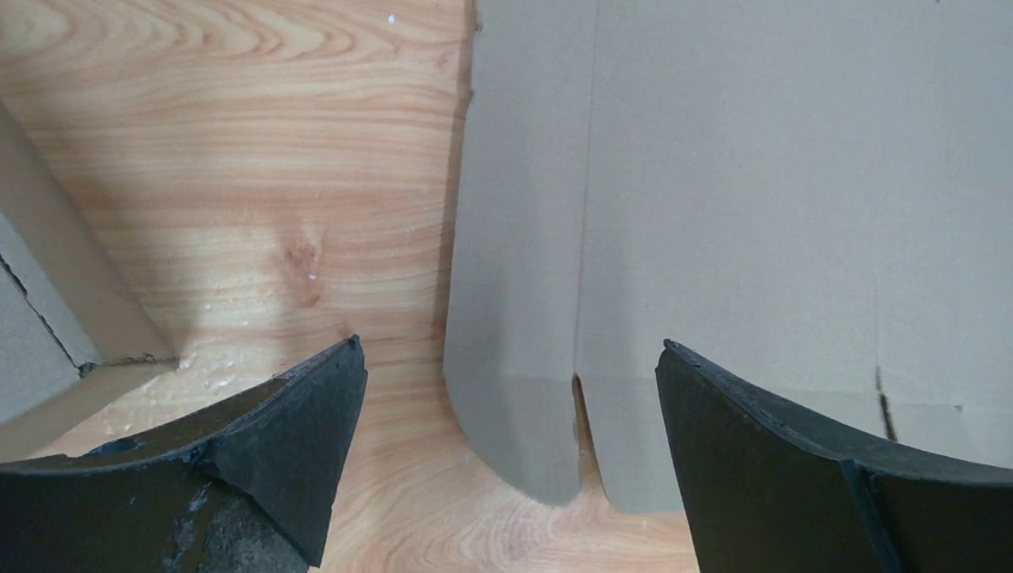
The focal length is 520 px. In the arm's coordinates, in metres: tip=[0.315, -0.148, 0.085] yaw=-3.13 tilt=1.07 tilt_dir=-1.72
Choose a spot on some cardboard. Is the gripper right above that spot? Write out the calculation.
Cardboard: at (83, 345)
Spot straight below the gripper: (462, 359)
Offset right in the picture ≈ -0.110 m
Offset up in the picture ≈ -0.001 m
Picture right, in the arm's axes = (cos(yaw), sin(yaw)) = (cos(-3.13), sin(-3.13)) = (-1.000, -0.012)
Picture up, in the arm's axes = (-sin(yaw), cos(yaw)) = (0.012, -1.000)
Move = offset right * picture right + offset up * picture up = -0.110 * (-1.000, -0.012) + (-0.001) * (0.012, -1.000) = (0.110, 0.002) m
Target = tip + move = (0.315, -0.148) + (0.110, 0.002) = (0.425, -0.146) m
Distance to move = sqrt(0.110^2 + 0.002^2) = 0.110 m
Lined up (within 0.02 m)? 0.110 >= 0.02, so no
